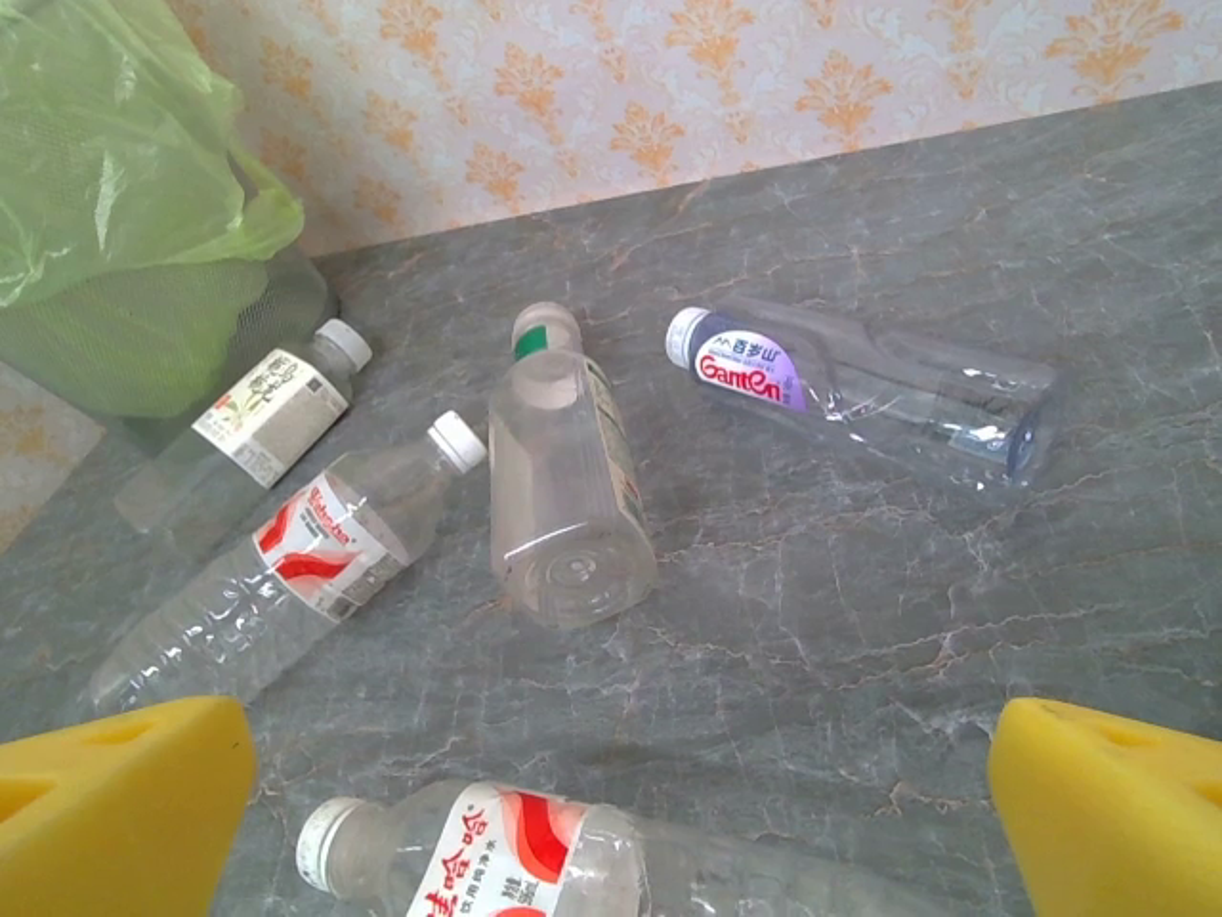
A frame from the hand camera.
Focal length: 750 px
<question>How far back from the lens is the small white-labelled bottle seen at (575, 562) (cm)?</question>
<answer>30.0</answer>
<question>open gripper how much for the red-white label seen at (329, 549) (cm)?</question>
<answer>6.4</answer>
<question>Find the true width of the small white-labelled bottle seen at (575, 562). Give it in cm.</question>
<answer>6.2</answer>
<question>Estimate how far the white-capped bottle seen at (358, 524) lies from the red-white label seen at (329, 549) in the physical scene. Give it in cm.</question>
<answer>1.8</answer>
